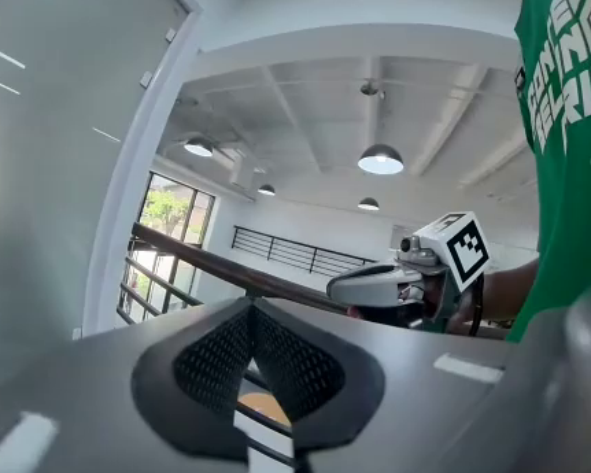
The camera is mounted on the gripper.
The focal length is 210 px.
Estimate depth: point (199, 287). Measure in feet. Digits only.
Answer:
20.8
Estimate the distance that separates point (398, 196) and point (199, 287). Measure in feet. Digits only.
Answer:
22.2
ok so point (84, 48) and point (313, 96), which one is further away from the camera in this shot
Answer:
point (313, 96)
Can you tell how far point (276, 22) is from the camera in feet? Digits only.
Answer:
2.5
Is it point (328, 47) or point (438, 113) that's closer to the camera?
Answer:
point (328, 47)
